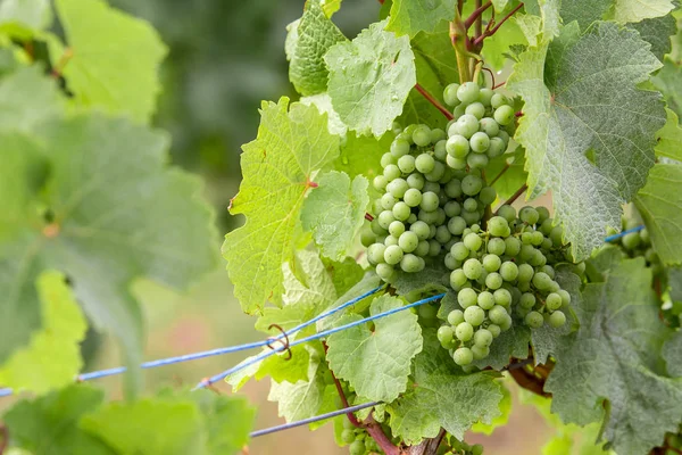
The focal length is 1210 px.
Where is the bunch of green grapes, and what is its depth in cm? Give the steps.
Pixel: (502, 281)
Edge pixels: (455, 362), (546, 209)
Size in pixels = √((546 - 455)² + (362 - 209)²) = 178 px
Physical size ≈ 11.9 cm
Depth = focal length · physical size / size in pixels = 1210 · 11.9 / 178 = 80.9 cm
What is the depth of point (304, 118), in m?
0.859
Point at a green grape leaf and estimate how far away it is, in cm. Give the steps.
Pixel: (587, 125)
Edge pixels: (584, 257), (591, 27)
Size in pixels = √((591 - 584)² + (257 - 27)²) = 230 px
Physical size ≈ 15.6 cm
Depth = focal length · physical size / size in pixels = 1210 · 15.6 / 230 = 82.1 cm
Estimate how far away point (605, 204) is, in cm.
81.4
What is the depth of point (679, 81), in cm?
99.1
